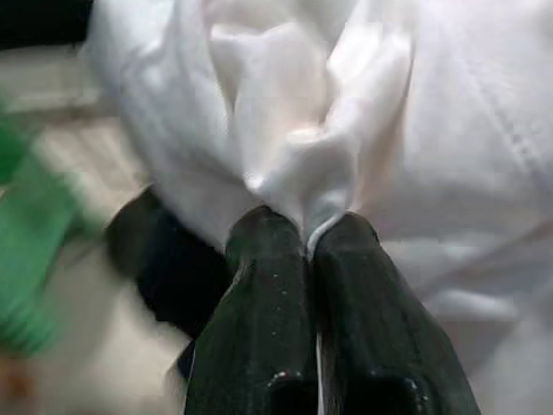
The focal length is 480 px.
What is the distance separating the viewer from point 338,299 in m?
0.067

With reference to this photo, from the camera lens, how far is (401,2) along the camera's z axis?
106 millimetres

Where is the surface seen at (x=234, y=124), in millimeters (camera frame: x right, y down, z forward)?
(-8, -16, 92)

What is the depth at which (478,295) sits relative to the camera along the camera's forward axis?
103 mm

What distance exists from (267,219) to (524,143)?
0.167ft

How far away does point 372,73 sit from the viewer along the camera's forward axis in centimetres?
9.6

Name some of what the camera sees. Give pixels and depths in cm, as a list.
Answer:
- white garment [305,170]: 8.5 cm

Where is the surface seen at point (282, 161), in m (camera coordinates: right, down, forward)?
(0.001, -0.008, 0.086)

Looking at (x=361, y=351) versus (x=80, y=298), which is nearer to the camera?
(x=361, y=351)

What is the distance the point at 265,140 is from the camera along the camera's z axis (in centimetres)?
8.9

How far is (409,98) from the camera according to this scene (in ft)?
0.314

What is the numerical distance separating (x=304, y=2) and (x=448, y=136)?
5.3cm

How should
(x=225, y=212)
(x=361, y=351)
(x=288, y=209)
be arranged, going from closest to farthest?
(x=361, y=351) < (x=288, y=209) < (x=225, y=212)

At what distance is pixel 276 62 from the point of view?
0.097 metres

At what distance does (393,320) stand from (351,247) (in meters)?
0.017

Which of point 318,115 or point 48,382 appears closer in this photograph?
point 318,115

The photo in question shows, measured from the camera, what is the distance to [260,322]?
6.1cm

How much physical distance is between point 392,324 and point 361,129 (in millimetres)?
40
